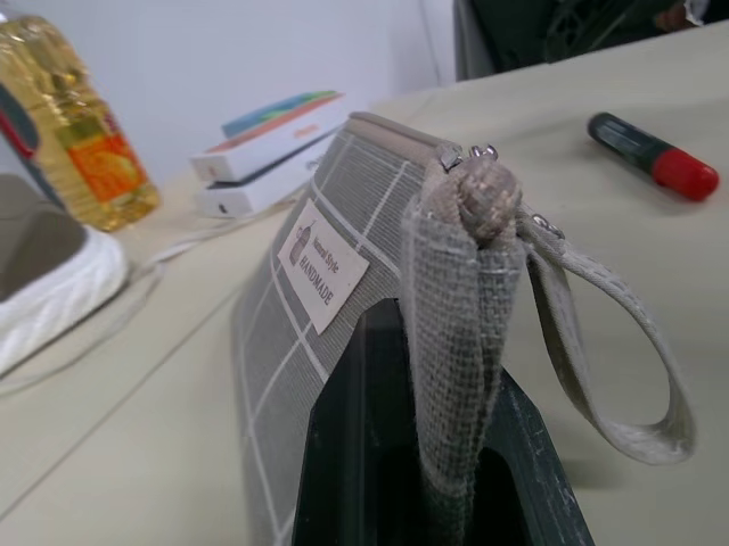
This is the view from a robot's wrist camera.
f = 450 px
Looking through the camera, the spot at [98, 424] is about 21.1 centimeters away.
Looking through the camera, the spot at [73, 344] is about 29.5 centimeters away.
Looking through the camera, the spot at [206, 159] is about 43.5 centimeters away.
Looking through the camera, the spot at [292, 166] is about 42.7 centimeters away.
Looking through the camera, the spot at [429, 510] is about 5.7 centimeters away.
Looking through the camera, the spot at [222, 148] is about 43.4 centimeters away.
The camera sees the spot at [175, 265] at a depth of 36.0 centimeters.
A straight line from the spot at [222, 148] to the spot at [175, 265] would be 13.8 centimeters long.
